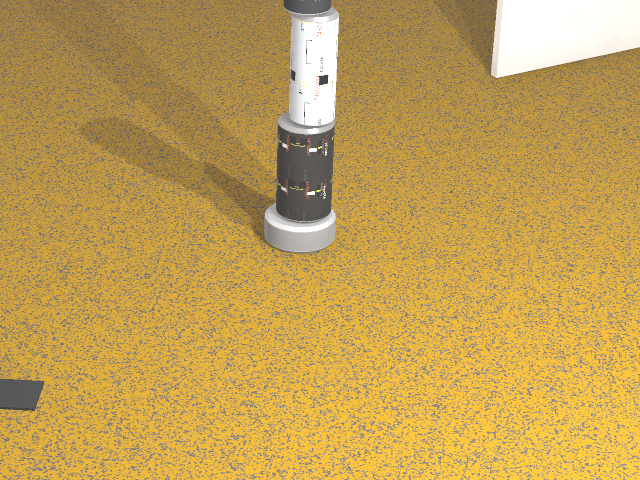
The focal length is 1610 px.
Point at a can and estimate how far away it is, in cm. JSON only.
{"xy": [298, 232], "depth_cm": 188.5}
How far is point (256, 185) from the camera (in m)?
2.059
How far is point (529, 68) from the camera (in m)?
2.427
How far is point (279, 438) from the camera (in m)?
1.569
